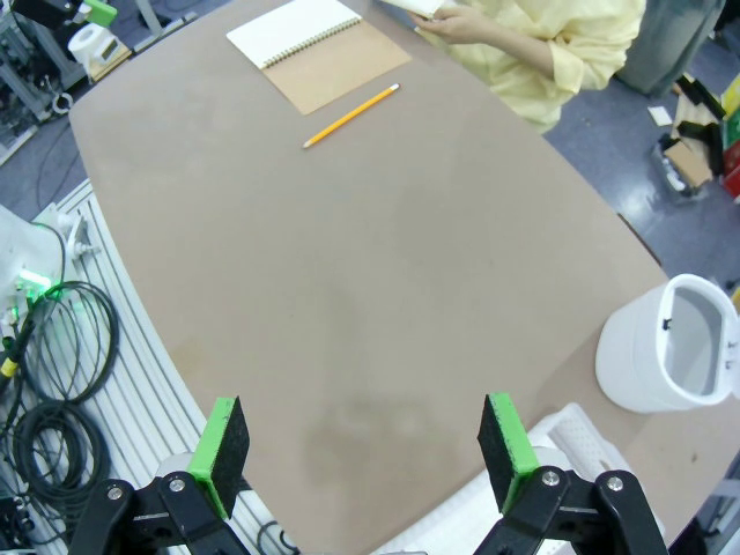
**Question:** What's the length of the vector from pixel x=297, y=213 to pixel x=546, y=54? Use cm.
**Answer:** Roughly 48.5 cm

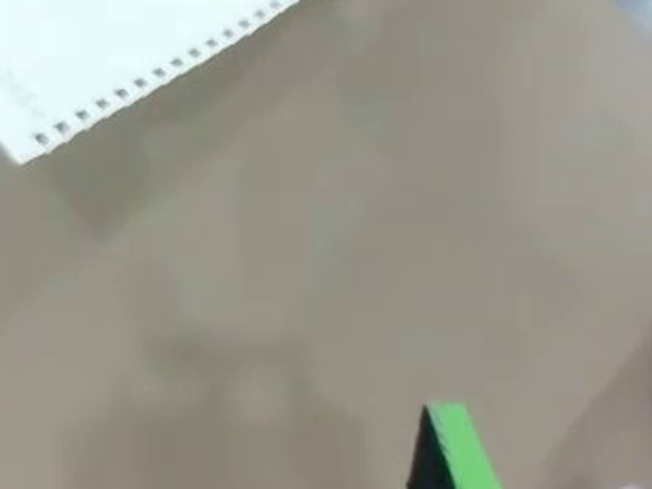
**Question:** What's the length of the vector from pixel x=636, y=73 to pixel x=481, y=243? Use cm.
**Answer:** Roughly 17.9 cm

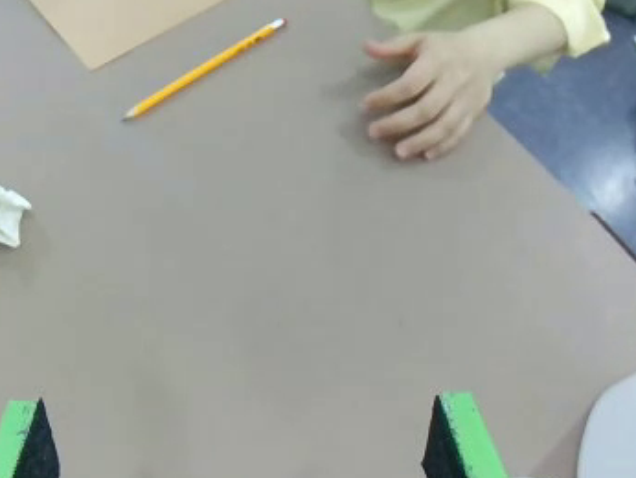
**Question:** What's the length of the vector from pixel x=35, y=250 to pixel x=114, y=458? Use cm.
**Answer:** Roughly 16.8 cm

